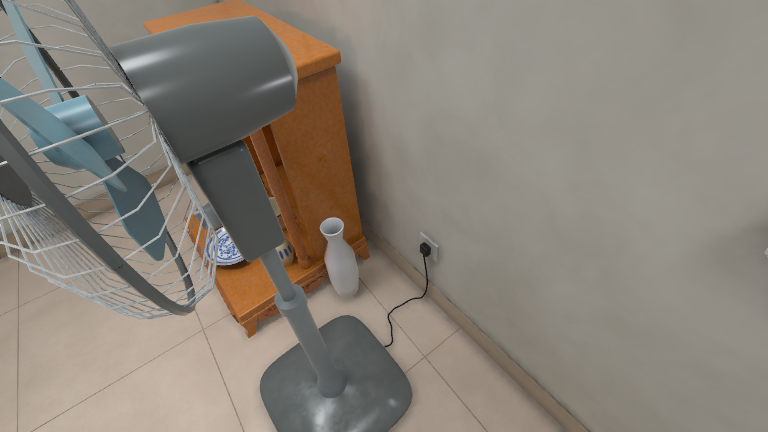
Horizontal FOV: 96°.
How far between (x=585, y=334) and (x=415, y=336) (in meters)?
0.619

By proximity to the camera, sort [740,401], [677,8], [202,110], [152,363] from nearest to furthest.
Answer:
[202,110]
[677,8]
[740,401]
[152,363]

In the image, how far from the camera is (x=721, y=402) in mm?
600

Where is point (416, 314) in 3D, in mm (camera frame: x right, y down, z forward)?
(124, 376, 1333)

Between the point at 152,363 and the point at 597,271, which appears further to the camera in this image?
the point at 152,363

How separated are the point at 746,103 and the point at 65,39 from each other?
2.037 m

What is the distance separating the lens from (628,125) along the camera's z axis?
19.66 inches

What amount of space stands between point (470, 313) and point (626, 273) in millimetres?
621

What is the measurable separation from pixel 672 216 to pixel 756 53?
0.748 feet

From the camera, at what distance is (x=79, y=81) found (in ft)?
4.885

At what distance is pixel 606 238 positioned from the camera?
62.0 cm

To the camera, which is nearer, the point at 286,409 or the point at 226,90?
the point at 226,90

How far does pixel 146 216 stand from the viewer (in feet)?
1.462

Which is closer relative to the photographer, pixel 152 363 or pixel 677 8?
pixel 677 8

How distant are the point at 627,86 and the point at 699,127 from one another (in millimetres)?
99

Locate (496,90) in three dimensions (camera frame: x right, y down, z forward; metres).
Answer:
(0.209, -0.234, 0.650)

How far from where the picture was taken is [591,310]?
0.735 metres

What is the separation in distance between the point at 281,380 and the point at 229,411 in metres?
0.193

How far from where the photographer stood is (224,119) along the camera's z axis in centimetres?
37.8

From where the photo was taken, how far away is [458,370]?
3.885ft

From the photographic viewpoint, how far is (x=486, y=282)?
1.007m

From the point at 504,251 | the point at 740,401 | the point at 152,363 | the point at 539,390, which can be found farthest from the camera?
the point at 152,363

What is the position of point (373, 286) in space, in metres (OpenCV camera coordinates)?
(-0.043, 0.289, 1.429)
